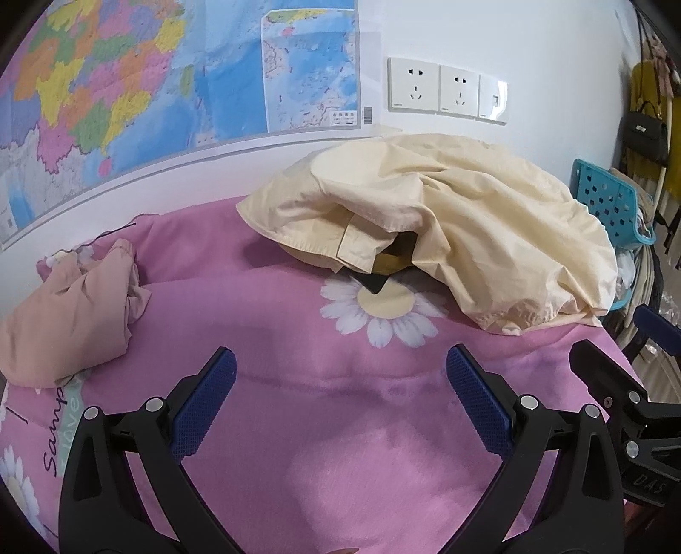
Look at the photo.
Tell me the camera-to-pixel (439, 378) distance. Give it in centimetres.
20.3 cm
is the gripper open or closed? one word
Open
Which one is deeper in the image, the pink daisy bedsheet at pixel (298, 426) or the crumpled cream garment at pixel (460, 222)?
The crumpled cream garment
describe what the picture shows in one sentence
A robot gripper is over a bed with a pink floral sheet, with a crumpled cream cloth and a folded pale pink cloth on it, and a map and outlets on the wall behind.
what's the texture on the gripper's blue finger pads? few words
fine grid of small bumps
